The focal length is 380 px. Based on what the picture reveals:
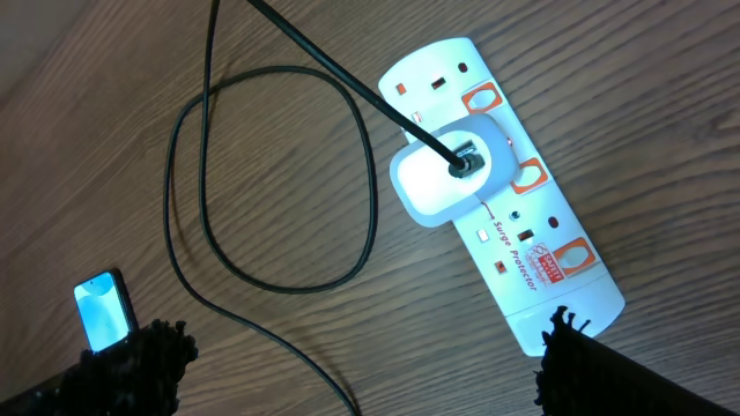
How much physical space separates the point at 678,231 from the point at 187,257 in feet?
1.26

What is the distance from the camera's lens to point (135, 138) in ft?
1.23

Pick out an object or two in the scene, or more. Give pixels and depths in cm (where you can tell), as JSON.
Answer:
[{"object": "socket strip", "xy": [508, 236], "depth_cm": 22.8}, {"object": "white adapter", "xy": [449, 170]}]

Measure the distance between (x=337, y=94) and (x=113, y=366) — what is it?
254 mm

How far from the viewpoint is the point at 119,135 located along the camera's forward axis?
0.38 metres

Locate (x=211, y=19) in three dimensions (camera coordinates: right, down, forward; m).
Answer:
(-0.137, -0.165, 0.328)

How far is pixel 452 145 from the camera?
0.21 meters

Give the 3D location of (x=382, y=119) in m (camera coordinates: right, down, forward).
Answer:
(0.011, -0.065, 0.281)

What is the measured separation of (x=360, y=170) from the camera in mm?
290

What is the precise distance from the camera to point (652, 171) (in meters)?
0.22

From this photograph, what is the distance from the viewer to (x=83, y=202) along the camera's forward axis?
0.41m

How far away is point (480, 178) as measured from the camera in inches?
7.87

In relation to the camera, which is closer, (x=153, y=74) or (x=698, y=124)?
(x=698, y=124)

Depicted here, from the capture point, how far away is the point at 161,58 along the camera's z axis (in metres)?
0.36

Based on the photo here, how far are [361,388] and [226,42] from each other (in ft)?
1.04

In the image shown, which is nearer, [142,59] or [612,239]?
[612,239]

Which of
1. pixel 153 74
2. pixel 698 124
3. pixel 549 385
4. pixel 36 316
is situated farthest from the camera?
pixel 36 316

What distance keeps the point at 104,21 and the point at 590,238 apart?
48.3 centimetres
